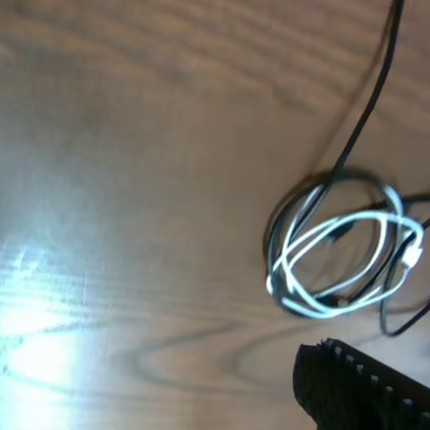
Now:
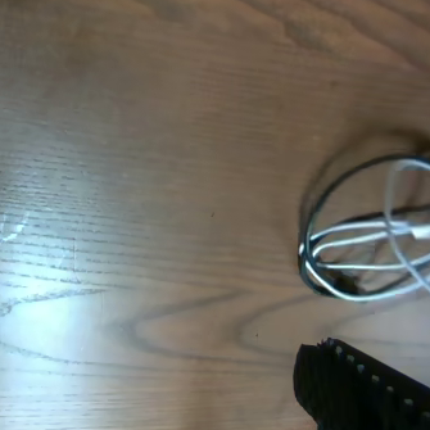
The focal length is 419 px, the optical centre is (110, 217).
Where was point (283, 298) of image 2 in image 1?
[275, 330]
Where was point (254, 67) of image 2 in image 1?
[247, 123]
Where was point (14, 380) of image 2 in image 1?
[22, 410]
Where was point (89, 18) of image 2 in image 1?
[104, 82]
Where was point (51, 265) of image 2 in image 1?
[62, 299]
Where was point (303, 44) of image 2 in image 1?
[288, 104]
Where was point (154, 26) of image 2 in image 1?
[160, 89]
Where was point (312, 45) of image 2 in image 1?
[296, 105]
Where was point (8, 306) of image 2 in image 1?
[19, 337]
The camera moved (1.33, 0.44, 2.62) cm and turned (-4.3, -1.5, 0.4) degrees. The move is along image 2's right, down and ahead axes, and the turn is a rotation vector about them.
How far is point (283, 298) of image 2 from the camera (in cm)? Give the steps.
Match in image 1: (275, 330)
Lens distortion: small
Without the rotation = (275, 330) rotated by (4.3, 1.5, -0.4) degrees = (286, 297)
Disparity in x = 286 − 283 = 3 px, too small to triangulate
Depth by eye ≈ 34.6 cm
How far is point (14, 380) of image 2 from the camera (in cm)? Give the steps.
Match in image 1: (22, 410)
Lens distortion: small
Without the rotation = (22, 410) rotated by (4.3, 1.5, -0.4) degrees = (37, 373)
Disparity in x = 37 − 14 = 23 px
Pixels from centre = 37 − 110 = -73 px
Depth = (focal length × move right − pixels from centre × move ahead) ÷ disparity = (419 × 1.33 − (-73) × 2.62) ÷ 23 = (557.27 − (-191.26)) ÷ 23 = 748.53 ÷ 23 = 32.5 cm
